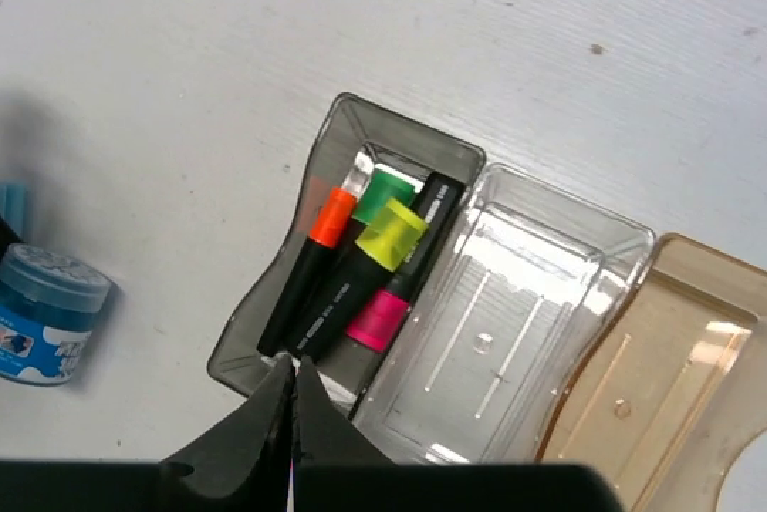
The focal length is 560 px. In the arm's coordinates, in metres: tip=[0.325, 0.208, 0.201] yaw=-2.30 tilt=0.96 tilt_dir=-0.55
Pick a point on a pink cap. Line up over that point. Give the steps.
Pink cap: pixel (372, 327)
Going straight down, the gripper lands at: (383, 350)
Offset right in the picture ≈ -0.006 m
Offset up in the picture ≈ 0.012 m
Picture right, in the arm's axes = (cos(yaw), sin(yaw)) = (cos(-2.30), sin(-2.30)) = (-0.666, -0.746)
Picture up, in the arm's axes = (-sin(yaw), cos(yaw)) = (0.746, -0.666)
Move = offset right × picture right + offset up × picture up = -0.006 × (-0.666, -0.746) + 0.012 × (0.746, -0.666) = (0.013, -0.004) m
New position = tip + move = (0.325, 0.208) + (0.013, -0.004) = (0.338, 0.204) m
Length of the move = √(0.013² + (-0.004)²) = 0.014 m
Lined up already (within 0.02 m)? 0.014 < 0.02, so yes
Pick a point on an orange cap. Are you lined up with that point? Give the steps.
Orange cap: pixel (338, 206)
Going straight down, the gripper lands at: (383, 350)
Offset right in the picture ≈ -0.024 m
Offset up in the picture ≈ 0.079 m
Picture right, in the arm's axes = (cos(yaw), sin(yaw)) = (cos(-2.30), sin(-2.30)) = (-0.666, -0.746)
Picture up, in the arm's axes = (-sin(yaw), cos(yaw)) = (0.746, -0.666)
Move = offset right × picture right + offset up × picture up = -0.024 × (-0.666, -0.746) + 0.079 × (0.746, -0.666) = (0.075, -0.035) m
New position = tip + move = (0.325, 0.208) + (0.075, -0.035) = (0.400, 0.173) m
Length of the move = √(0.075² + (-0.035)²) = 0.083 m
Lined up (within 0.02 m)? 0.083 ≥ 0.02, so no
